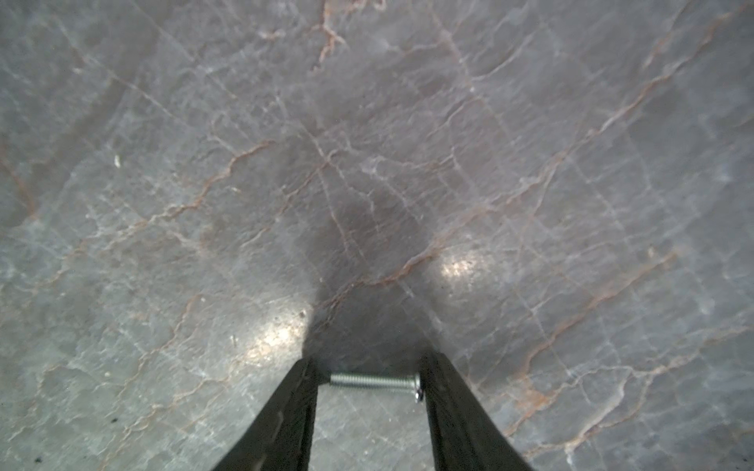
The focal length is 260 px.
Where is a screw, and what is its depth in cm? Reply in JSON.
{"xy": [346, 380], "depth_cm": 9.9}
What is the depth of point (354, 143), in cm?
7.9
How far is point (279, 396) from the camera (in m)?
0.073
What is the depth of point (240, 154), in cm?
8.0
